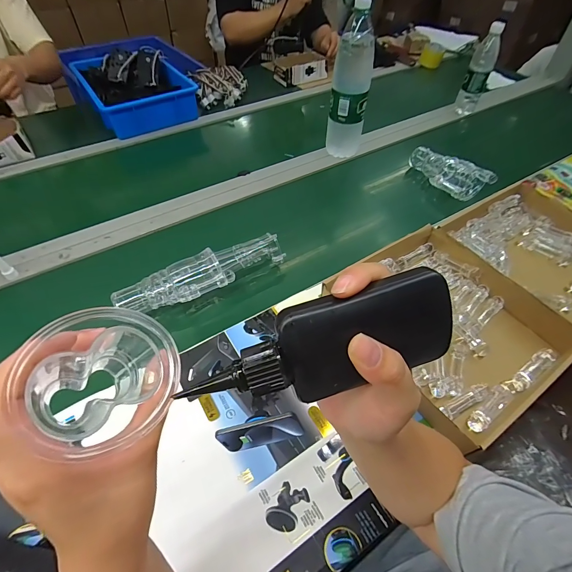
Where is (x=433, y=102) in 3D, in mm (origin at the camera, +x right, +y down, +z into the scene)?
(721, -899, 1603)

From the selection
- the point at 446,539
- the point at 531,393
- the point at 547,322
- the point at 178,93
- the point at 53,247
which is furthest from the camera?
the point at 178,93

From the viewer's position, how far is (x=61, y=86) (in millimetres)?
1512

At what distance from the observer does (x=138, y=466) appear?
0.175 m

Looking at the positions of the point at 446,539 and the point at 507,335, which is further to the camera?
the point at 507,335

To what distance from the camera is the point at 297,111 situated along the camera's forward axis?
1.603m

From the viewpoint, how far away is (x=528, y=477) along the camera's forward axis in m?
0.694

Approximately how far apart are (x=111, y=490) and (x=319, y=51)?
1.549 meters

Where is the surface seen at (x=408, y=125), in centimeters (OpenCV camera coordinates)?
(44.1, -57.5, 117.8)

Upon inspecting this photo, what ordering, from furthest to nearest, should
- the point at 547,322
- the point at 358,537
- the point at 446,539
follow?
the point at 547,322
the point at 358,537
the point at 446,539

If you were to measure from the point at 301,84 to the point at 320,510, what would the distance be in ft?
4.160

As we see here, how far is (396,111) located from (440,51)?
38.2 cm

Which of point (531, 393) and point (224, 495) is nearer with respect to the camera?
point (224, 495)

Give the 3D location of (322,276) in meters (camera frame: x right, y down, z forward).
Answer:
(0.070, -0.018, 0.633)

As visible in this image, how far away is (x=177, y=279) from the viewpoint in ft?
1.768

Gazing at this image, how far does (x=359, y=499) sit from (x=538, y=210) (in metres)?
0.724

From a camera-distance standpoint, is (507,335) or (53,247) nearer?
(507,335)

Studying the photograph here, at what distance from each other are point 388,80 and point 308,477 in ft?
5.819

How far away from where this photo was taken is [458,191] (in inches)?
29.00

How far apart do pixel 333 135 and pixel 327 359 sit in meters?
0.822

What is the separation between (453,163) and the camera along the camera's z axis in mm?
781

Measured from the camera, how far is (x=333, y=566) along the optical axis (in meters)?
0.360

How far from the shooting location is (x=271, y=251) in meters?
0.622
